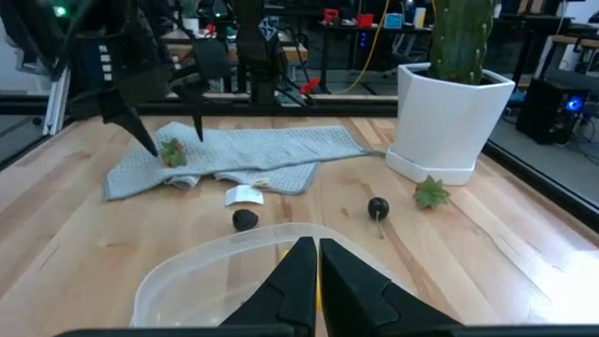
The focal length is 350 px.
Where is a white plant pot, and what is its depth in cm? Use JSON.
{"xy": [450, 112], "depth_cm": 42.6}
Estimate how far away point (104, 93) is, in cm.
39.0
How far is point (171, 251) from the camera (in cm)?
34.0
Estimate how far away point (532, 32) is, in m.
3.589
